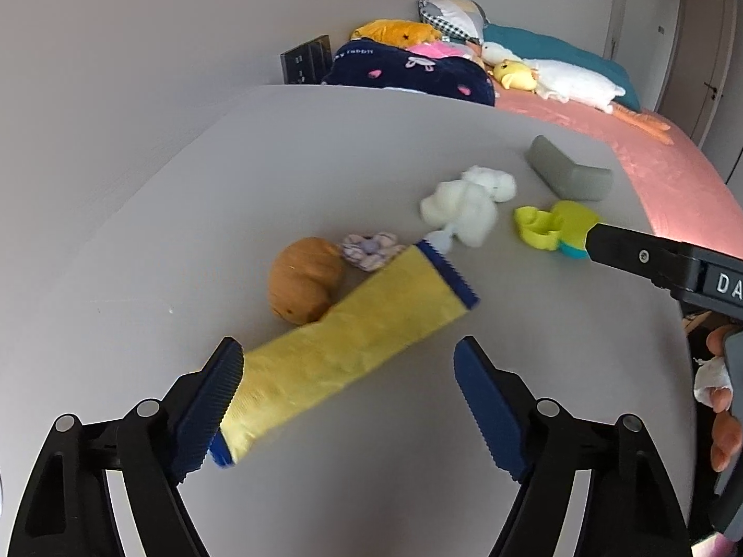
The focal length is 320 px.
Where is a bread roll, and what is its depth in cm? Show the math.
Pixel: (304, 280)
Edges: (288, 322), (321, 238)
Size in the image = √((321 - 288)² + (322 - 238)²) = 90 px
True size ≈ 4.5 cm
Distance = focal length × true size / size in the image = 320 × 4.5 / 90 = 16.0 cm
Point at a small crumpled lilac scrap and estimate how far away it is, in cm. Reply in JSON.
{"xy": [371, 249], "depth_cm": 18.4}
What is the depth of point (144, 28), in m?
0.191
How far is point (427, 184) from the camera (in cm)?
23.6
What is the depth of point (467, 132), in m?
0.290
